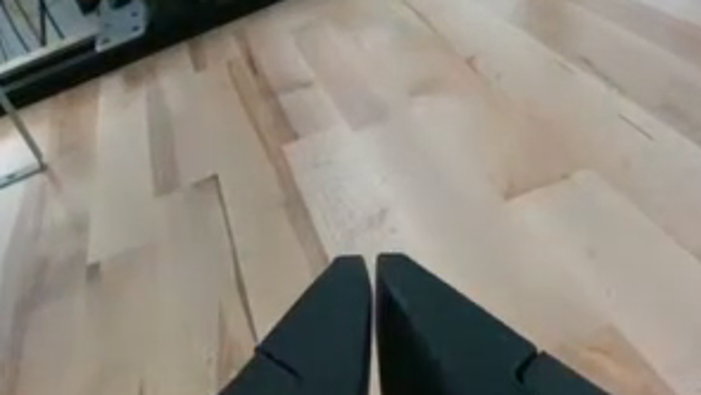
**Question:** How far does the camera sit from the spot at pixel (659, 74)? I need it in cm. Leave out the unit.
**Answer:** 42.3

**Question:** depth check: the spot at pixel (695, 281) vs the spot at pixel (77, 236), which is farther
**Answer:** spot at pixel (77, 236)

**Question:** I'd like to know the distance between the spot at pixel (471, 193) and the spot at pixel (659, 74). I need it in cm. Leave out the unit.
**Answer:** 12.9

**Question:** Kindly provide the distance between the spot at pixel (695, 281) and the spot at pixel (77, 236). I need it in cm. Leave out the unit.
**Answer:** 35.2

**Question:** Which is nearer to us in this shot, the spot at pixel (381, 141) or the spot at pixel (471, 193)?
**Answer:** spot at pixel (471, 193)

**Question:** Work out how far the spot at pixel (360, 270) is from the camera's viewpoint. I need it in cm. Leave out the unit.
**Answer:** 10.2

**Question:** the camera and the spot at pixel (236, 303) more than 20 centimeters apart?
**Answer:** Yes

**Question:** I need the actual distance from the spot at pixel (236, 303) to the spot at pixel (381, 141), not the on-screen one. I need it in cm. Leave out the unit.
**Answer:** 13.9

